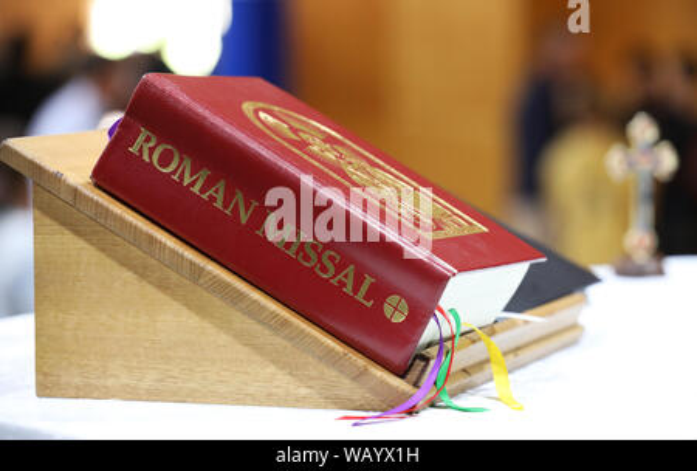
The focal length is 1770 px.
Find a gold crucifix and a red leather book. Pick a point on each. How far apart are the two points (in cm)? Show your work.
Gold crucifix: at (643, 199), depth: about 223.2 cm
Red leather book: at (318, 165), depth: about 139.8 cm
Gap across the image: about 39.6 cm
Depth gap = 223.2 - 139.8 = 83.4 cm
Total distance = sqrt(gap across the image^2 + depth gap^2) = sqrt(39.6^2 + 83.4^2) = 92.3 cm
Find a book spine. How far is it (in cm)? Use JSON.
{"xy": [236, 220], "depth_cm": 135.9}
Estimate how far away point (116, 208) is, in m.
1.38
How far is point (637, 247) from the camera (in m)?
2.15
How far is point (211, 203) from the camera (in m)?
1.36
